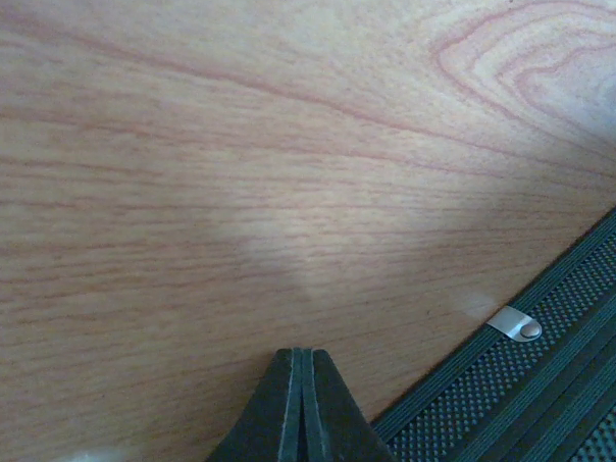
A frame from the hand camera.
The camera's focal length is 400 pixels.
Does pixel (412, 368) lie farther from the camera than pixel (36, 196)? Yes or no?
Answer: Yes.
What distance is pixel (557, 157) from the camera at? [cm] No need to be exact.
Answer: Approximately 14cm.
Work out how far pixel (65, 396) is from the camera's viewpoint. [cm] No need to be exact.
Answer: Approximately 7cm.
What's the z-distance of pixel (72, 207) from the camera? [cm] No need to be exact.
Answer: Approximately 6cm.
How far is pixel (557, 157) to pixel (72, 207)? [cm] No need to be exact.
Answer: Approximately 15cm.
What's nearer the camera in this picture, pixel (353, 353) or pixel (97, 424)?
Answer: Pixel (97, 424).
